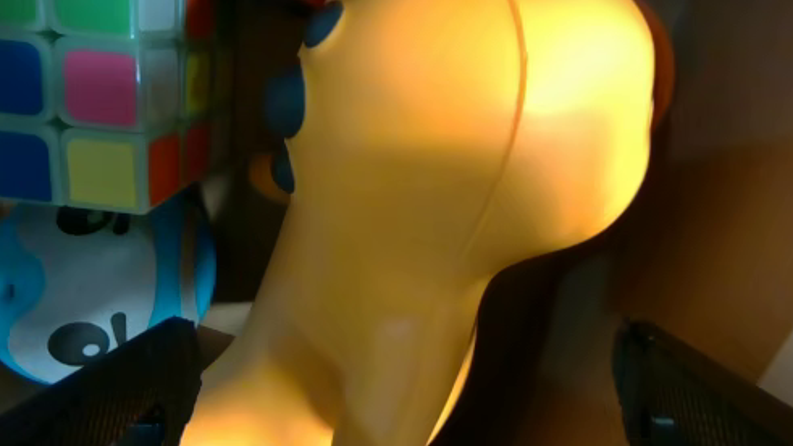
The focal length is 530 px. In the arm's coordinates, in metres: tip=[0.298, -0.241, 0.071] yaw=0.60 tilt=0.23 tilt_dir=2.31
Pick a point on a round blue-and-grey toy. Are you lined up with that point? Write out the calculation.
Round blue-and-grey toy: pixel (86, 273)
Going straight down, the gripper lands at: (395, 347)
Offset right in the picture ≈ -0.073 m
Offset up in the picture ≈ 0.001 m
Picture right, in the arm's axes = (cos(yaw), sin(yaw)) = (cos(0.60), sin(0.60)) = (0.825, 0.565)
Picture up, in the arm's axes = (-sin(yaw), cos(yaw)) = (-0.565, 0.825)
Move = offset right * picture right + offset up * picture up = -0.073 * (0.825, 0.565) + 0.001 * (-0.565, 0.825) = (-0.061, -0.040) m
Target = tip + move = (0.298, -0.241) + (-0.061, -0.040) = (0.237, -0.281) m
Length of the move = sqrt((-0.061)^2 + (-0.040)^2) = 0.073 m
Lined up (within 0.02 m)? 0.073 >= 0.02, so no
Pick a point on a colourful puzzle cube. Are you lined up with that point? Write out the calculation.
Colourful puzzle cube: pixel (54, 54)
Going straight down, the gripper lands at: (395, 347)
Offset right in the picture ≈ -0.068 m
Offset up in the picture ≈ 0.051 m
Picture right, in the arm's axes = (cos(yaw), sin(yaw)) = (cos(0.60), sin(0.60)) = (0.825, 0.565)
Picture up, in the arm's axes = (-sin(yaw), cos(yaw)) = (-0.565, 0.825)
Move = offset right * picture right + offset up * picture up = -0.068 * (0.825, 0.565) + 0.051 * (-0.565, 0.825) = (-0.085, 0.004) m
Target = tip + move = (0.298, -0.241) + (-0.085, 0.004) = (0.213, -0.237) m
Length of the move = sqrt((-0.085)^2 + 0.004^2) = 0.085 m
Lined up (within 0.02 m)? 0.085 >= 0.02, so no
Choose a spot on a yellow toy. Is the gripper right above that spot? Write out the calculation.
Yellow toy: pixel (467, 146)
Going straight down, the gripper lands at: (395, 347)
Offset right in the picture ≈ 0.012 m
Offset up in the picture ≈ 0.038 m
Picture right, in the arm's axes = (cos(yaw), sin(yaw)) = (cos(0.60), sin(0.60)) = (0.825, 0.565)
Picture up, in the arm's axes = (-sin(yaw), cos(yaw)) = (-0.565, 0.825)
Move = offset right * picture right + offset up * picture up = 0.012 * (0.825, 0.565) + 0.038 * (-0.565, 0.825) = (-0.012, 0.038) m
Target = tip + move = (0.298, -0.241) + (-0.012, 0.038) = (0.286, -0.203) m
Length of the move = sqrt((-0.012)^2 + 0.038^2) = 0.040 m
Lined up (within 0.02 m)? 0.040 >= 0.02, so no
